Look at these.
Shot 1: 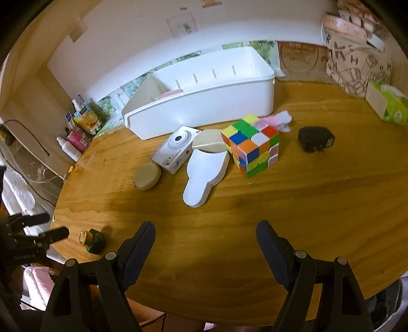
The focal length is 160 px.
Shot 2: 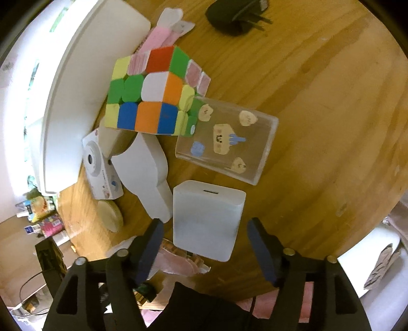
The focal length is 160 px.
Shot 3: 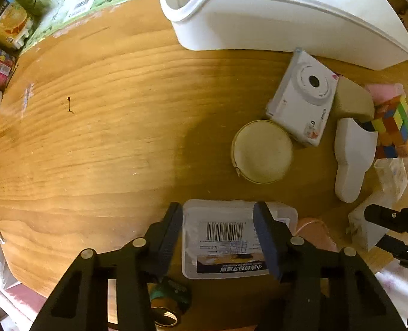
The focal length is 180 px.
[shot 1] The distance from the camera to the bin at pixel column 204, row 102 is 24.1 centimetres.
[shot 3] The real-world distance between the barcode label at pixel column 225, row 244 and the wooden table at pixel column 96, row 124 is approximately 16.0 centimetres.
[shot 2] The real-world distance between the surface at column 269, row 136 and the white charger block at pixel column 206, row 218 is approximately 7.0 centimetres.
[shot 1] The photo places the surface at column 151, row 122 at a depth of 28.7 centimetres.
